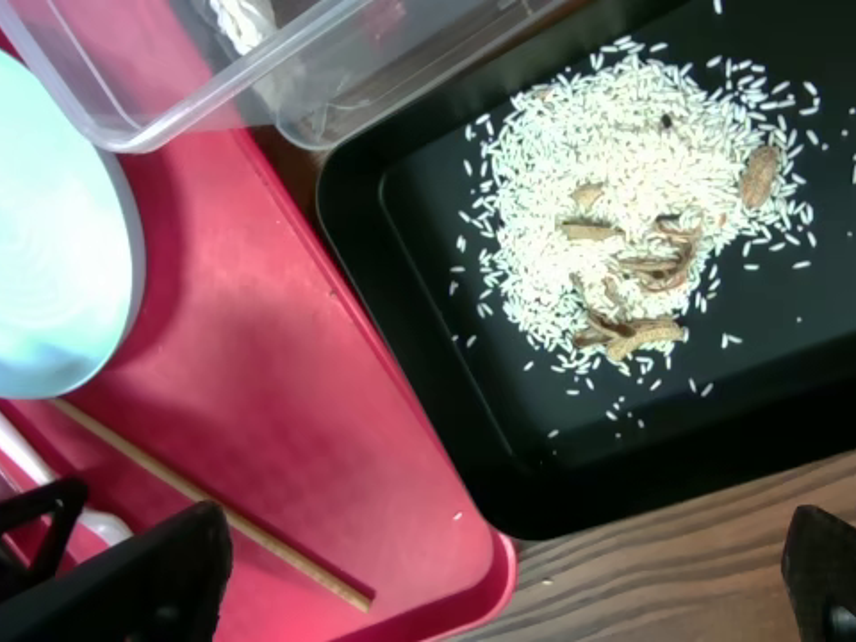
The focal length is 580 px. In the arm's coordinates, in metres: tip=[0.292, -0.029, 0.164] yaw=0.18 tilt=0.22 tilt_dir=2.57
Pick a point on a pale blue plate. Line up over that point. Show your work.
Pale blue plate: at (41, 234)
Spot straight below the gripper: (570, 295)
Error right in the picture ≈ -0.273 m
Error up in the picture ≈ 0.019 m
Picture right, in the arm's axes = (cos(yaw), sin(yaw)) = (cos(0.18), sin(0.18)) = (0.984, 0.179)
Picture up, in the arm's axes = (-sin(yaw), cos(yaw)) = (-0.179, 0.984)
Move = error right × picture right + error up × picture up = -0.273 × (0.984, 0.179) + 0.019 × (-0.179, 0.984) = (-0.272, -0.030) m
Target = tip + move = (0.292, -0.029) + (-0.272, -0.030) = (0.020, -0.059) m
Distance to move = √((-0.272)² + (-0.030)²) = 0.274 m
Lined up to begin with (within 0.02 m)? 0.274 ≥ 0.02, so no
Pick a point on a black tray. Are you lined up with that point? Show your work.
Black tray: at (839, 380)
Spot straight below the gripper: (570, 295)
Error right in the picture ≈ 0.116 m
Error up in the picture ≈ -0.032 m
Picture right, in the arm's axes = (cos(yaw), sin(yaw)) = (cos(0.18), sin(0.18)) = (0.984, 0.179)
Picture up, in the arm's axes = (-sin(yaw), cos(yaw)) = (-0.179, 0.984)
Move = error right × picture right + error up × picture up = 0.116 × (0.984, 0.179) + (-0.032) × (-0.179, 0.984) = (0.120, -0.011) m
Target = tip + move = (0.292, -0.029) + (0.120, -0.011) = (0.412, -0.040) m
Distance to move = √(0.120² + (-0.011)²) = 0.121 m
Lined up (within 0.02 m)? 0.121 ≥ 0.02, so no
